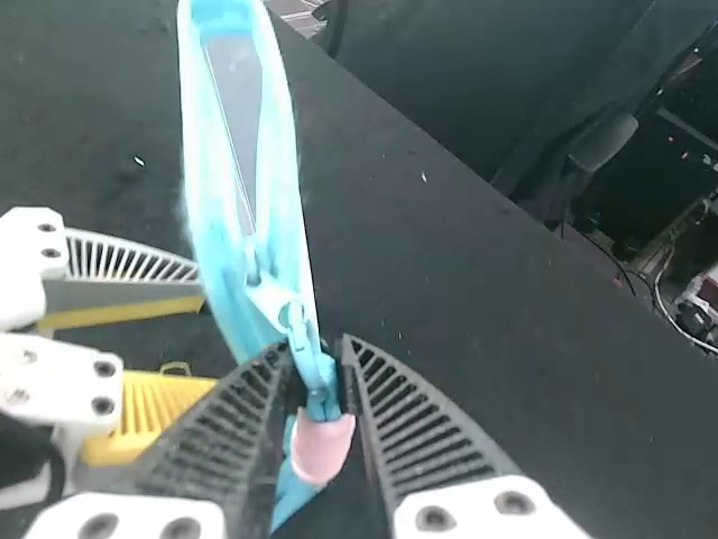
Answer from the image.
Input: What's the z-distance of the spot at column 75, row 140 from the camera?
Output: 37 cm
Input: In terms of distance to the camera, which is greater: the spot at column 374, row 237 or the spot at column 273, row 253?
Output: the spot at column 374, row 237
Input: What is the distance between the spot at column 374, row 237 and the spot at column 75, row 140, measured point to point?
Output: 23 cm
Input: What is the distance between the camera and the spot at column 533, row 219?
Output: 45 cm
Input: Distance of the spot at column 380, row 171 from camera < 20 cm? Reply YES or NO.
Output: NO
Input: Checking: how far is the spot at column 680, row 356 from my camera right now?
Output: 40 cm
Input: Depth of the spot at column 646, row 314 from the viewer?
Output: 42 cm
